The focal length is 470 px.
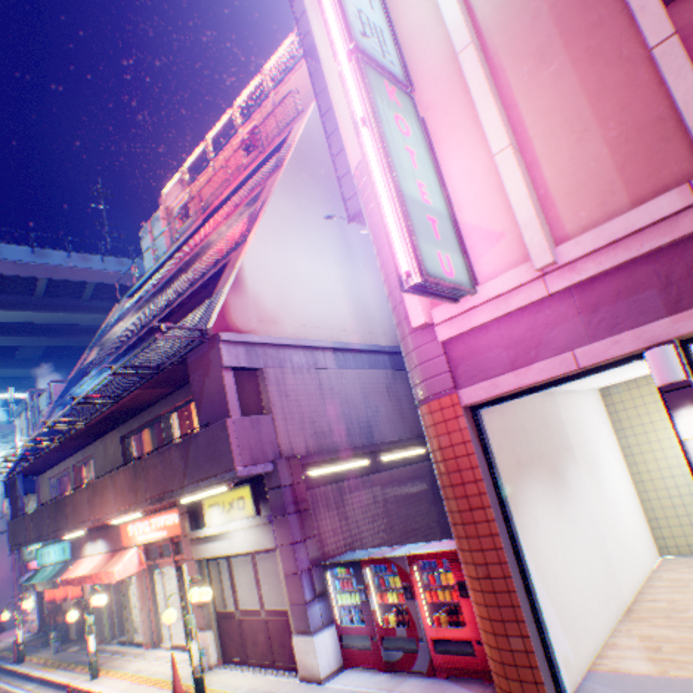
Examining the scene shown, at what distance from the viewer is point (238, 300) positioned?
11.1 m

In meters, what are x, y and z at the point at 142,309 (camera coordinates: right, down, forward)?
(-9.49, -1.66, 22.09)

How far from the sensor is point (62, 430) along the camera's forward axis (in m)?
17.2

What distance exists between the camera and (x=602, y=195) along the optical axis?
238 inches

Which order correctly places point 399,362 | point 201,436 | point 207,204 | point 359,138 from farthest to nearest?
point 207,204 → point 399,362 → point 201,436 → point 359,138

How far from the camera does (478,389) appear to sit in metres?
7.02

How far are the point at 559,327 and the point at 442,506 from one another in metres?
9.10

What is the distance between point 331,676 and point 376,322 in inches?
370

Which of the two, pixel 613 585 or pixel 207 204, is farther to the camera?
pixel 207 204

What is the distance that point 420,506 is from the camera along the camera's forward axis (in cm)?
1314

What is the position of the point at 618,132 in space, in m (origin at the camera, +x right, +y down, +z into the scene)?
(3.33, -2.61, 5.96)

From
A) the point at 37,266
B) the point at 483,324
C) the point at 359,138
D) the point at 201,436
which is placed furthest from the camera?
the point at 37,266

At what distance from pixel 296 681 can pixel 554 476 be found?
6558 mm

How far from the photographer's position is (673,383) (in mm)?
5453

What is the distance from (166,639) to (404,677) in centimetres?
1089

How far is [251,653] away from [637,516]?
9941 millimetres

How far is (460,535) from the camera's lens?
712 centimetres

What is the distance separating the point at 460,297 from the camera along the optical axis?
677 cm

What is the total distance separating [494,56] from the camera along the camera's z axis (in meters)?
7.13

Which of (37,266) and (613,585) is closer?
(613,585)

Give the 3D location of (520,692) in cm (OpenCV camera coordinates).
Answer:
(240, 478, 628)

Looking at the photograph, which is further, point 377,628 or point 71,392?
point 71,392

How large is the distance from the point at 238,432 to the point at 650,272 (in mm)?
7654
